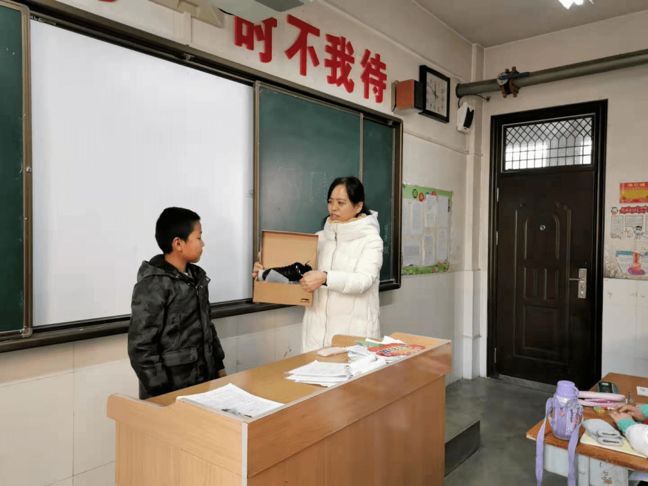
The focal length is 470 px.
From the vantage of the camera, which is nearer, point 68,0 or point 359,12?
point 68,0

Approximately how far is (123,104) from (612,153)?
12.5 ft

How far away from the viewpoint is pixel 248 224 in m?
2.49

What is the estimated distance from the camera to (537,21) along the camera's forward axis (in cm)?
398

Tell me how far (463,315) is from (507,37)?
2658 mm

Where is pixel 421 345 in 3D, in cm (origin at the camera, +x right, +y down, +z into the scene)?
(43, 45, 208)

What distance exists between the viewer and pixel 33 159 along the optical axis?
1.68 meters

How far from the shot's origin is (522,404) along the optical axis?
3.93m

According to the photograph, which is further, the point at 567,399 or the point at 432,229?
the point at 432,229

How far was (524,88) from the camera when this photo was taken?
439 centimetres

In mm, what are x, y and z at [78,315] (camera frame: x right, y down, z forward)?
(-963, 286, 1832)

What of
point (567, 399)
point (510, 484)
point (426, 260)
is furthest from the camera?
point (426, 260)

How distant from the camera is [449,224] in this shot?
4.30 m

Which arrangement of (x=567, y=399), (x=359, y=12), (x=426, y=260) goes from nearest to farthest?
(x=567, y=399)
(x=359, y=12)
(x=426, y=260)

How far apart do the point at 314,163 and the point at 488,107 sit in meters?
2.62

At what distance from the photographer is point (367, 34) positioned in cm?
328

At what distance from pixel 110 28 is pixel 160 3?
300 mm

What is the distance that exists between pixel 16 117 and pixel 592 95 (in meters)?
4.21

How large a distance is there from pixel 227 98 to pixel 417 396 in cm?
167

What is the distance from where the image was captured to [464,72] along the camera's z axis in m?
4.41

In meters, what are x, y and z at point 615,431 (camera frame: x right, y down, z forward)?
(0.96, 0.62, 1.54)

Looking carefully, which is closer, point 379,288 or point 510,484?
point 510,484

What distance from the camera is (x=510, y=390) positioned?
4.28 meters
